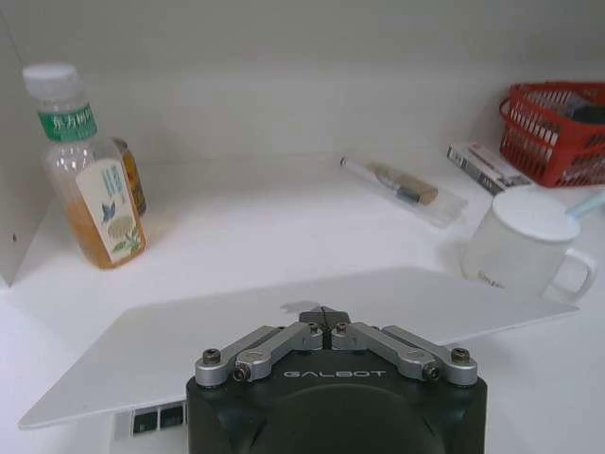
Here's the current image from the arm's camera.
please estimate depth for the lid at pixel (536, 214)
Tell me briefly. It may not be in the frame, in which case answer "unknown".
The z-distance from the camera to the lid at pixel (536, 214) is 35.8 cm.
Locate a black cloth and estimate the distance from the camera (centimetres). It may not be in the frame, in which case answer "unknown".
unknown
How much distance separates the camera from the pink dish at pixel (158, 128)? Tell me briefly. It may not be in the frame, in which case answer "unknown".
unknown
